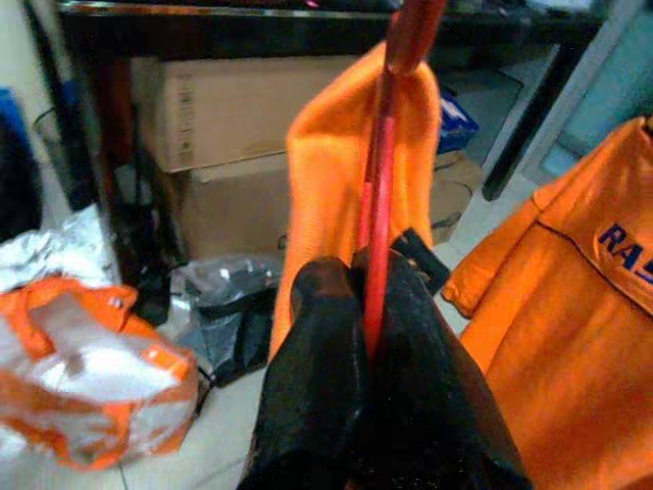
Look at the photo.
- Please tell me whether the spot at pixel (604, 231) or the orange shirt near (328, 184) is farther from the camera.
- the spot at pixel (604, 231)
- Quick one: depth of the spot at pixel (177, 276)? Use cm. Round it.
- 89 cm
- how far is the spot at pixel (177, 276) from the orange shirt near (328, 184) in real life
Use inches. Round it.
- 33 in
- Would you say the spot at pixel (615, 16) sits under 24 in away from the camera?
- no
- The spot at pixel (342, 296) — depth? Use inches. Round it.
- 3 in
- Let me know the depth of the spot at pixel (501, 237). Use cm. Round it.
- 55 cm
